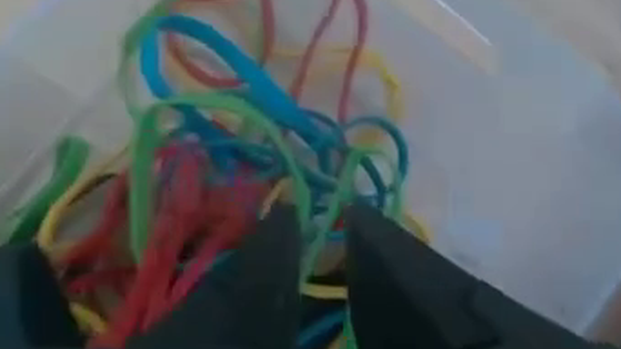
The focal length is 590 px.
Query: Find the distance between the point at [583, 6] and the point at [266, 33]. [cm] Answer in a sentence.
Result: The real-world distance between the point at [583, 6] and the point at [266, 33] is approximately 11.4 centimetres.
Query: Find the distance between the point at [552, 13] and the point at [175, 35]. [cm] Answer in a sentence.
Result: The real-world distance between the point at [552, 13] and the point at [175, 35] is approximately 13.3 centimetres.
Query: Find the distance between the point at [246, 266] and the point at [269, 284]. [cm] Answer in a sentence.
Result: The real-world distance between the point at [246, 266] and the point at [269, 284] is approximately 0.6 centimetres.
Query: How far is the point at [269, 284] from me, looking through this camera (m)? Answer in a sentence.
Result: Relative to the camera, the point at [269, 284] sits at a depth of 0.072 metres.
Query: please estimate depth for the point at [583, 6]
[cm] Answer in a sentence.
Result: The depth of the point at [583, 6] is 21.4 centimetres.
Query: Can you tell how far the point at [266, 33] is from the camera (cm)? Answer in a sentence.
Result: From the lens, the point at [266, 33] is about 20.0 centimetres away.
